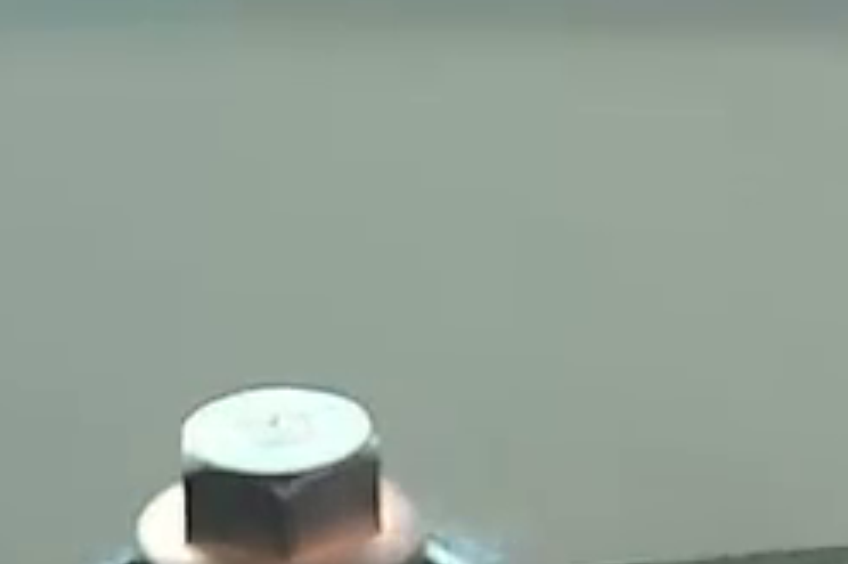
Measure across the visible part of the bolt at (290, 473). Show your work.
True size ≈ 1.4 cm
Edges: (182, 473), (381, 473)
Apparent size = 381 − 182 = 199 px
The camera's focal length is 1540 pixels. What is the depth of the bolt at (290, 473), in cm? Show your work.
Distance from the camera = focal length × true size ÷ apparent size = 1540 × 1.4 ÷ 199 = 10.8 cm
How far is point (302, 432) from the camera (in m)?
0.113
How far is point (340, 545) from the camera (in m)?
0.110
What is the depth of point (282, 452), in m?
0.110
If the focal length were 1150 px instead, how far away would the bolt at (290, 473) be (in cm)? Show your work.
Distance from the camera = focal length × true size ÷ apparent size = 1150 × 1.4 ÷ 199 = 8.1 cm
